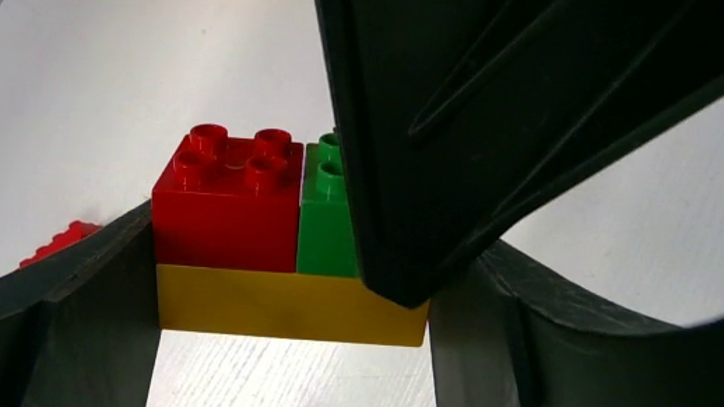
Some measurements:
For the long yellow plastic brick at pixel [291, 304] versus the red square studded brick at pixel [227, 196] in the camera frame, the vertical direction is down.
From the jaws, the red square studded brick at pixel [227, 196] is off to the left as seen in the photo.
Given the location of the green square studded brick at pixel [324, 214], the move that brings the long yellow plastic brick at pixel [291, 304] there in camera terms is 0.8cm to the right, 2.2cm up and 1.0cm back.
